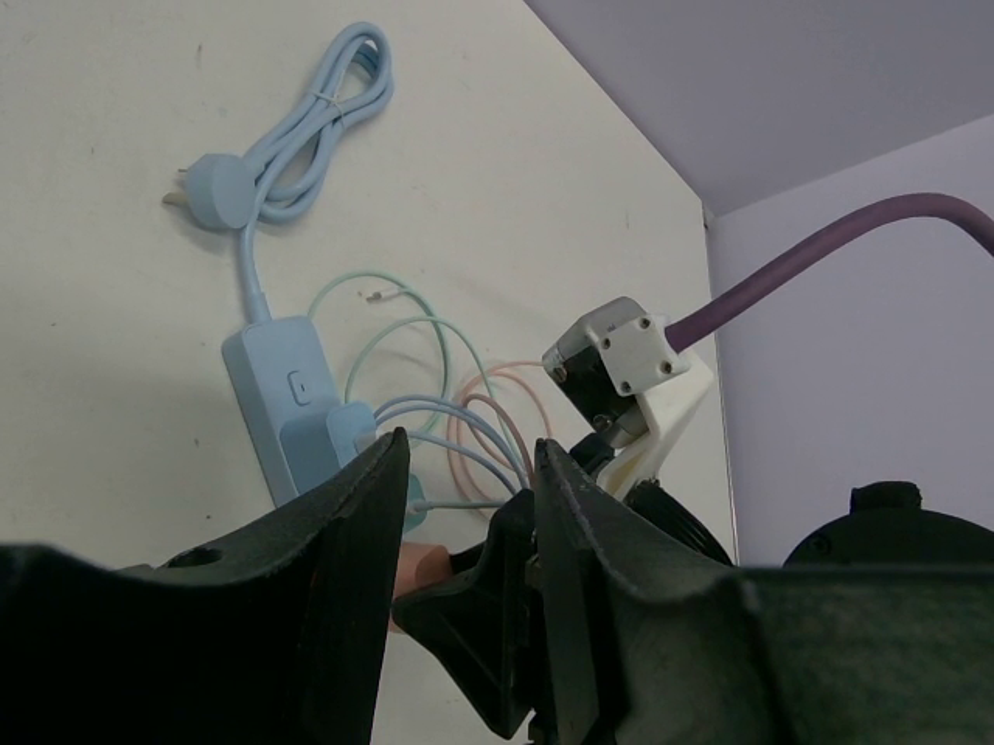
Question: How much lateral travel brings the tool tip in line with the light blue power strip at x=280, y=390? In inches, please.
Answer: 4.1 left

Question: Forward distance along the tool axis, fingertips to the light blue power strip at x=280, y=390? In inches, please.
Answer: 4.3

